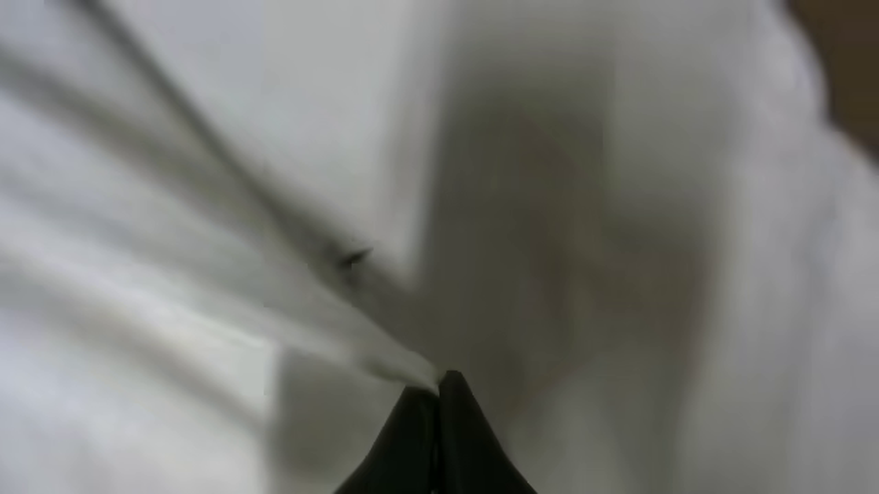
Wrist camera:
I need the approach-axis distance from the fingertips to the white cloth seen at (275,297). Reply in plain English.
=> Still 2.1 cm.
so is the white cloth seen at (275,297) left of the tool tip or what
(yes/no)
=> yes
To aim at the white cloth seen at (275,297), must I shift up or down in what my camera sees? Reply in plain English.
=> Up, as the camera sees it.
